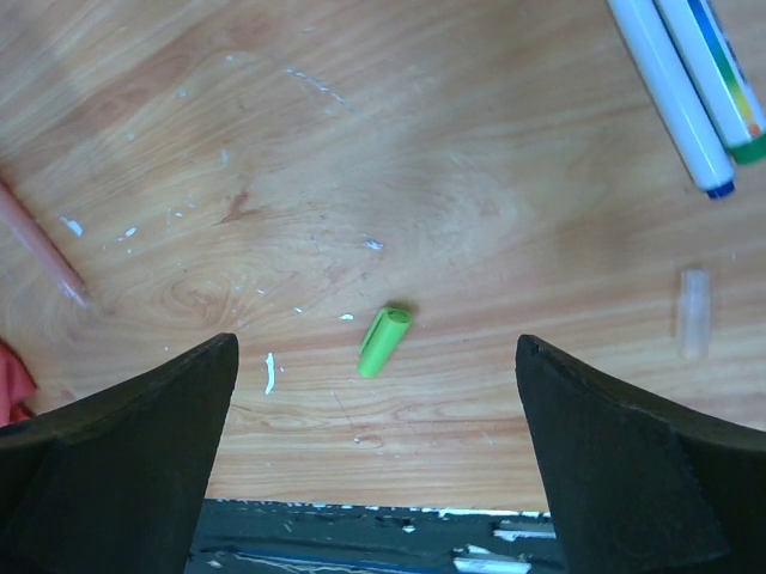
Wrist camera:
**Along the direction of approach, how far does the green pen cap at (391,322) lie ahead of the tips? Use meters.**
Estimated 0.036 meters.

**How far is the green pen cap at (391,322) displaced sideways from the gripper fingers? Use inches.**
0.5 inches to the right to line up with the green pen cap at (391,322).

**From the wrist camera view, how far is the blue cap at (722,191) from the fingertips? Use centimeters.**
Approximately 11.9 centimeters.

